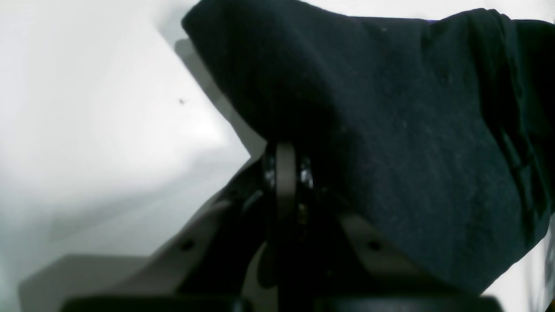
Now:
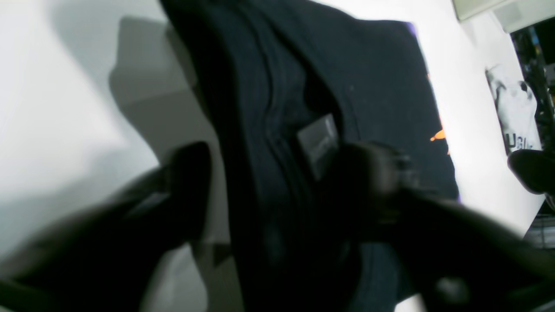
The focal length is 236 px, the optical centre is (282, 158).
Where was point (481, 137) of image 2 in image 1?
out of view
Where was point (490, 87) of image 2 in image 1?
out of view
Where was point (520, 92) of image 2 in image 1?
out of view
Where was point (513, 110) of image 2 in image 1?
out of view
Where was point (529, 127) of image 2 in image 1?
out of view
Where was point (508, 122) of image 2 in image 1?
out of view
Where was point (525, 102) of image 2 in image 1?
out of view
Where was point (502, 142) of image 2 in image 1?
out of view
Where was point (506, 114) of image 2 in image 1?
out of view
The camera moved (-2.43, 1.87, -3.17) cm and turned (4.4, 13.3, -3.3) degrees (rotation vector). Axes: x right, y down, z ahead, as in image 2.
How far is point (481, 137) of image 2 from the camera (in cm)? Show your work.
Same point in image 1: out of view, so can't triangulate
Depth ≈ 43.8 cm
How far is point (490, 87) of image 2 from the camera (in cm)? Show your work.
Same point in image 1: out of view, so can't triangulate
Depth ≈ 56.0 cm
